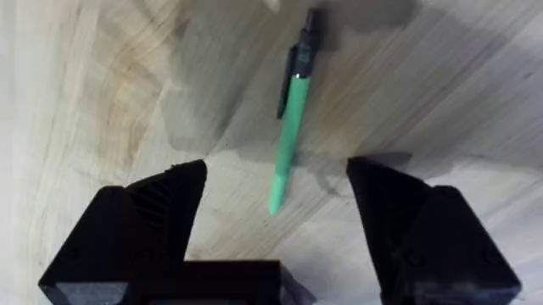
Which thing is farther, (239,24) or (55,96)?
(55,96)

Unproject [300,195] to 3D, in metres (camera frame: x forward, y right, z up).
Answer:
(0.226, 0.019, -0.035)

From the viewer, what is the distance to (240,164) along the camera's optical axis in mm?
218

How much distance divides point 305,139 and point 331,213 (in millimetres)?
68

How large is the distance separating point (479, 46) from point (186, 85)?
15.7 centimetres

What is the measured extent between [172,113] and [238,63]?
0.059 meters

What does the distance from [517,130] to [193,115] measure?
188 millimetres

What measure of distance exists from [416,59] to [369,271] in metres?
0.187

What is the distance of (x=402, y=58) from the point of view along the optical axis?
0.513ft

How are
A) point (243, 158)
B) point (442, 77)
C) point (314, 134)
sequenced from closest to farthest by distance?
point (442, 77) → point (314, 134) → point (243, 158)

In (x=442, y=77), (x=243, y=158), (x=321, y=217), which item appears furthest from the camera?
(x=321, y=217)

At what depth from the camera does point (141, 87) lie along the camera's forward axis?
0.194m

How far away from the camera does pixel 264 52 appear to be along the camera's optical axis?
0.167 m

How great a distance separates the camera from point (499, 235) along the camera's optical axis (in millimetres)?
216

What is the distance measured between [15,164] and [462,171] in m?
0.342

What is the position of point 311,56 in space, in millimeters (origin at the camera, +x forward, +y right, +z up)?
(156, 19, 46)

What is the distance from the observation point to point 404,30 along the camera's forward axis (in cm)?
14.9

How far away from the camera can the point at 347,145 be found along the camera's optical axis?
0.193 m

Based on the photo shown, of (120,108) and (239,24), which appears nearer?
(239,24)

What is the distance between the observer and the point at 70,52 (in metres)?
0.188

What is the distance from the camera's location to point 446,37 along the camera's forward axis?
0.484 ft

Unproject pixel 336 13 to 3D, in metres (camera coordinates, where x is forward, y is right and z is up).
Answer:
(0.150, 0.030, 0.065)

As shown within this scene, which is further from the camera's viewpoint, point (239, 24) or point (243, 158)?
point (243, 158)
